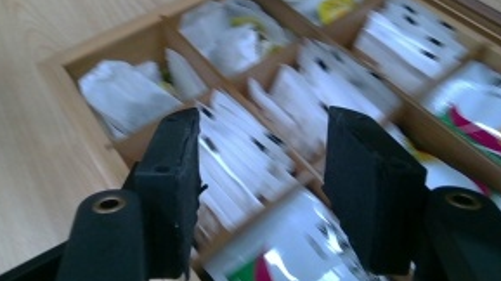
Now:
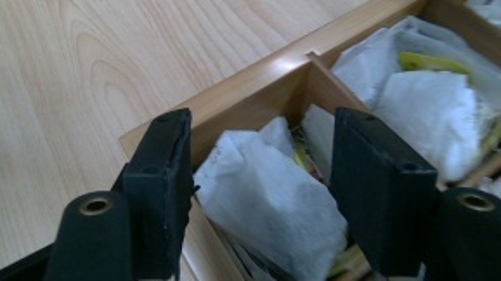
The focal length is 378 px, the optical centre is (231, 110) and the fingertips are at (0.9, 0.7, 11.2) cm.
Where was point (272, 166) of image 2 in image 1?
[135, 81]
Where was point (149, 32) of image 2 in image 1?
[81, 25]
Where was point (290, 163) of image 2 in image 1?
[149, 81]
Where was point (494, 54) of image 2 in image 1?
[278, 14]
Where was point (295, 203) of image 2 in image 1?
[148, 101]
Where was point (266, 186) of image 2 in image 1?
[128, 90]
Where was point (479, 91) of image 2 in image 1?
[263, 33]
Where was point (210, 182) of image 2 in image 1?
[90, 84]
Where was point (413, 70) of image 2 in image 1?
[234, 27]
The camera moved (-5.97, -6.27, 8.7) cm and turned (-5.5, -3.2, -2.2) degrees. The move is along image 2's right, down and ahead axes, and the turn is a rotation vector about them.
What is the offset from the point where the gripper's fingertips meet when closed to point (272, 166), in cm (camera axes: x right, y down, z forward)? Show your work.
In image 1: (135, 81)
Lens distortion: small
With the camera's turn undone = (135, 81) rotated by (5.5, 3.2, 2.2) degrees = (158, 41)
Shift in y = 41 - 166 = -125 px
Pixels from centre = 41 - 110 = -69 px
Depth = (focal length * move down - pixels from centre * move ahead) / shift = (378 * (-6.27) - (-69) * 8.7) / (-125) = (-2370.06 - (-600.3)) / (-125) = -1769.76 / (-125) = 14.2 cm
Right of the camera = (x - centre x) * depth / focal length = (272 - 231) * 14.2 / 378 = 1.5 cm
Down from the camera = (y - centre y) * depth / focal length = (166 - 110) * 14.2 / 378 = 2.1 cm
Offset = (right, down, depth) - fingertips = (1.5, 2.1, 14.2) - (0.9, 0.7, 11.2) = (0.6, 1.4, 3.0) cm
Is that point where the fingertips would close? no
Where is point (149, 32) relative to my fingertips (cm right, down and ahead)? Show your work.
In image 1: (81, 25)
Lens distortion: small
With the camera's turn undone = (81, 25) rotated by (5.5, 3.2, 2.2) degrees = (105, -17)
Shift in y = -17 - 32 = -49 px
Pixels from centre = -17 - 110 = -127 px
Depth = (focal length * move down - pixels from centre * move ahead) / shift = (378 * (-6.27) - (-127) * 8.7) / (-49) = (-2370.06 - (-1104.9)) / (-49) = -1265.16 / (-49) = 25.8 cm
Right of the camera = (x - centre x) * depth / focal length = (149 - 231) * 25.8 / 378 = -5.6 cm
Down from the camera = (y - centre y) * depth / focal length = (32 - 110) * 25.8 / 378 = -5.3 cm
Offset = (right, down, depth) - fingertips = (-5.6, -5.3, 25.8) - (0.9, 0.7, 11.2) = (-6.5, -6.0, 14.6) cm
Is that point where the fingertips would close? no
